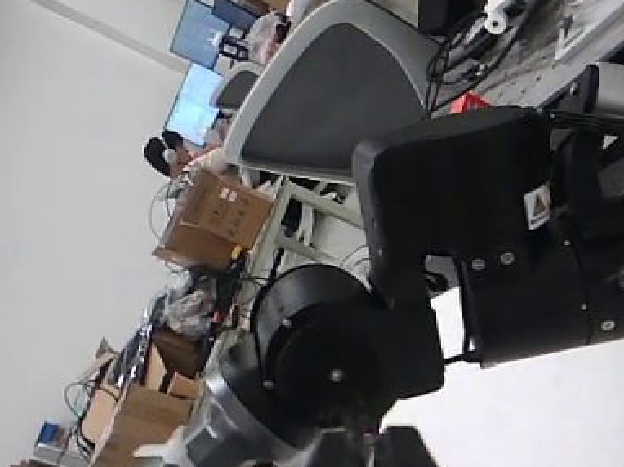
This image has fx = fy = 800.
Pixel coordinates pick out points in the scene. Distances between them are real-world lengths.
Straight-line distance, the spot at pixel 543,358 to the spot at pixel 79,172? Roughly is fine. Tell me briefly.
Best guess: 12 feet.

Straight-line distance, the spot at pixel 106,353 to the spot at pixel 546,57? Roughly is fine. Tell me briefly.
Best guess: 9 feet.

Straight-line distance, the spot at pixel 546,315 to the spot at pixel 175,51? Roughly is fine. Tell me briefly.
Best guess: 14 feet.

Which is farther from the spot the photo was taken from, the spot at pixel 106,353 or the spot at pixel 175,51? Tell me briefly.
The spot at pixel 175,51.

